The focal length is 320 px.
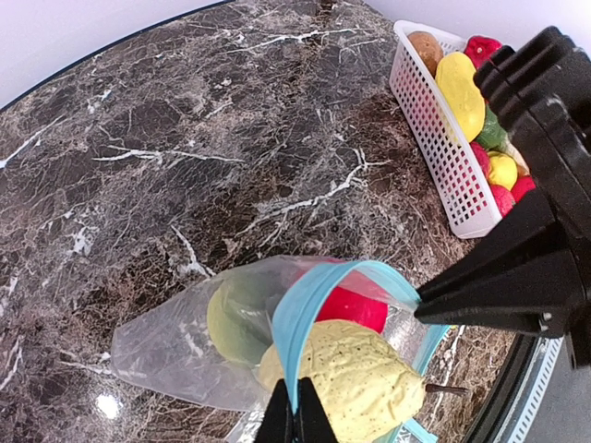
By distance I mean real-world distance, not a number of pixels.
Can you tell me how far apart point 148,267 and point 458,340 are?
1.166 ft

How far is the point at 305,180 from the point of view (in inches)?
13.93

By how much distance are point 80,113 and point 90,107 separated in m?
0.01

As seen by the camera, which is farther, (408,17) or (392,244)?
(408,17)

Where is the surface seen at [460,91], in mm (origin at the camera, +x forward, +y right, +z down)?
(310, 201, -152)

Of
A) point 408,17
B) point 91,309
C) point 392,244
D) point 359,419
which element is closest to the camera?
point 359,419

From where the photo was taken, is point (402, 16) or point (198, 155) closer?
point (198, 155)

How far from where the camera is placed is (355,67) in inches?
18.17

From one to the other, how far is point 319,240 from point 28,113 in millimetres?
401

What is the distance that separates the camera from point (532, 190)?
100mm

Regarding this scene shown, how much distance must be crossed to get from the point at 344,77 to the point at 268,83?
12.7 cm

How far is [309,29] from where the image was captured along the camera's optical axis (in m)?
0.47

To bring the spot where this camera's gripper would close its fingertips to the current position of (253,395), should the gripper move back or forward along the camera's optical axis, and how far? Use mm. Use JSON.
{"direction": "forward", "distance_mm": 153}

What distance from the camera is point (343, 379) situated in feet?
0.40

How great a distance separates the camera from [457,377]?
309 millimetres

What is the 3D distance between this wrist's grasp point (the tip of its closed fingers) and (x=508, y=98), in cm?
10.0

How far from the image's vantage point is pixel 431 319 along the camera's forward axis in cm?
13.7

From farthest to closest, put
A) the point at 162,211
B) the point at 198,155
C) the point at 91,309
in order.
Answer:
the point at 198,155, the point at 162,211, the point at 91,309

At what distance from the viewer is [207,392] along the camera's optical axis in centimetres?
24.2

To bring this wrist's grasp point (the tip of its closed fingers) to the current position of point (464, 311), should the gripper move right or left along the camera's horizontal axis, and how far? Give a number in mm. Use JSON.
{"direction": "right", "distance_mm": 73}

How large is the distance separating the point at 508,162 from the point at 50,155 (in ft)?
1.92

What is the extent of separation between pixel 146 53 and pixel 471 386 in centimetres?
61.2

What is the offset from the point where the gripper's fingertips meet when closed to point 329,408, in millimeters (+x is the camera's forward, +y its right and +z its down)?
(25, 15, 25)

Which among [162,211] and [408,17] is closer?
[162,211]

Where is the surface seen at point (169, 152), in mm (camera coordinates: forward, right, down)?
(324, -129, -76)

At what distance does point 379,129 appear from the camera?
417mm

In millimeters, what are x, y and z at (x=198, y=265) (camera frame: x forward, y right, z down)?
(289, -84, 40)
